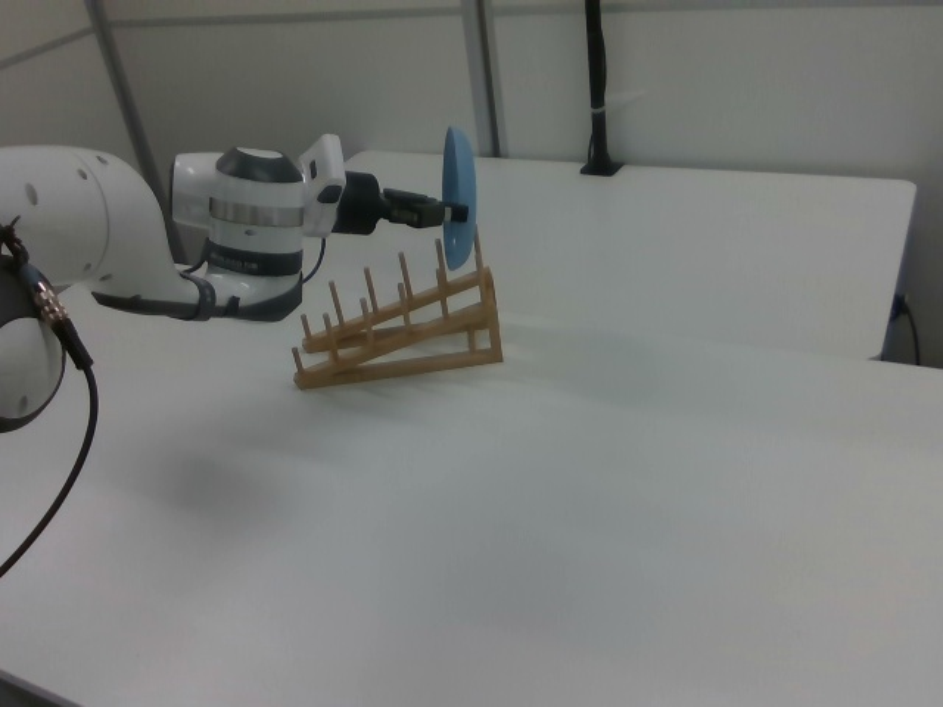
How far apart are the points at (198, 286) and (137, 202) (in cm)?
14.1
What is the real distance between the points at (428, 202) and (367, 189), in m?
0.09
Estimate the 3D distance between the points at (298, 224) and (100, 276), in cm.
25.8
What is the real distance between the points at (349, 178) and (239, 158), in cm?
16.8
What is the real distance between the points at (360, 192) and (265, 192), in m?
0.17
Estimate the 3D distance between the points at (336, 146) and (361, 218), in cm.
9.5
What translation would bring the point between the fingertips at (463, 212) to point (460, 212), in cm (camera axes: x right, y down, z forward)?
-0.4, 0.3, -1.7
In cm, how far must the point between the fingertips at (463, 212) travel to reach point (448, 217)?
3.2
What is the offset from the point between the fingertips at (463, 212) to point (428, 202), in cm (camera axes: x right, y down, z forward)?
-4.4, -0.6, -4.3
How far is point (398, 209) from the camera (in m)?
1.07
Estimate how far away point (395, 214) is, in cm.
107.6
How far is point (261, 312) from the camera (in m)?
0.94
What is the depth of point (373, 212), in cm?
106.5
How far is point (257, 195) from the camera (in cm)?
90.7
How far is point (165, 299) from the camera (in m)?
0.81
